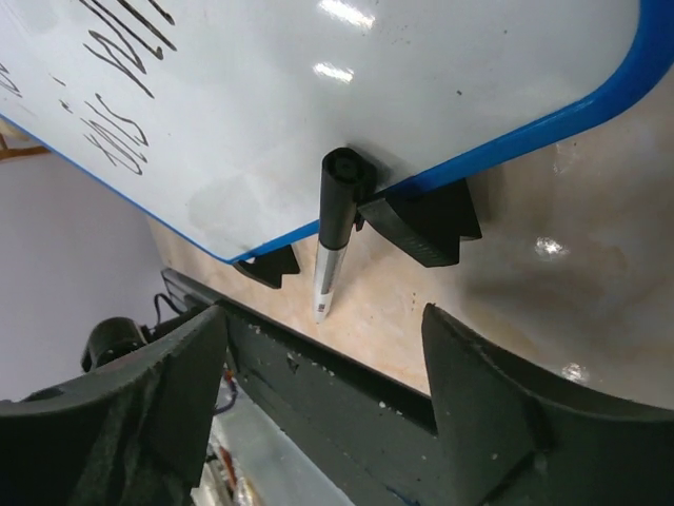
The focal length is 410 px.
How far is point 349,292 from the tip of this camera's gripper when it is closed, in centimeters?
6.9

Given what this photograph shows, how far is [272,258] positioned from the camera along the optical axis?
24.7 centimetres

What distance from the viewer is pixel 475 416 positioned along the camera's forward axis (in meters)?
0.107

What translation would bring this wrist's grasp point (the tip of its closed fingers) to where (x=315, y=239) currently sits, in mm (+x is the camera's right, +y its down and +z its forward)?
(-8, -29, 74)

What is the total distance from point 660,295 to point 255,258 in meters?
0.200

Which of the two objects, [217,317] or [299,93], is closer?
[299,93]

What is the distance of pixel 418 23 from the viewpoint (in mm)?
69

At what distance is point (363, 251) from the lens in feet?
0.621

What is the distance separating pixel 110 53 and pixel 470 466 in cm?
16.0

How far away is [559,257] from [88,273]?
812 millimetres

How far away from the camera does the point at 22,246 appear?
685mm

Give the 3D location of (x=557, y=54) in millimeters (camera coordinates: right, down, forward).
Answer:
(34, -31, 62)

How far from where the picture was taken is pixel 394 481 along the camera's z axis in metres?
0.244

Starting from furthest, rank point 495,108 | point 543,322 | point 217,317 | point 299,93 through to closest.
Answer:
1. point 217,317
2. point 543,322
3. point 299,93
4. point 495,108

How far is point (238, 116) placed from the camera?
12.2 centimetres

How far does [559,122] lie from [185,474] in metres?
0.129

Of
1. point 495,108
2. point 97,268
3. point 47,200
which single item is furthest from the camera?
point 97,268

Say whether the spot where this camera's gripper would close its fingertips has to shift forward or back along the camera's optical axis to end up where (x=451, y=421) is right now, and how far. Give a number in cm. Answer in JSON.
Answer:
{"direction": "back", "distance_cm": 2.3}

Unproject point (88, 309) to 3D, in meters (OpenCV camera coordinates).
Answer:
(-0.453, 0.096, 0.747)

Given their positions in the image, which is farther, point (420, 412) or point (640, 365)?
point (420, 412)

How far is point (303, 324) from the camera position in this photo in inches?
11.33

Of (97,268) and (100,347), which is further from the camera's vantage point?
(97,268)

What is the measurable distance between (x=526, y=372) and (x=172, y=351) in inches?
3.41

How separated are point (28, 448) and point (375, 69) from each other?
85mm

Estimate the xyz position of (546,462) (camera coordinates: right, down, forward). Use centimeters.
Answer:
(3.7, 3.7, 7.3)

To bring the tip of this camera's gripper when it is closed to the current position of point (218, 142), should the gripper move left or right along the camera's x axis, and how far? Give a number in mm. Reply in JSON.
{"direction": "left", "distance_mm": 38}

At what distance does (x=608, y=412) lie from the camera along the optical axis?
69mm
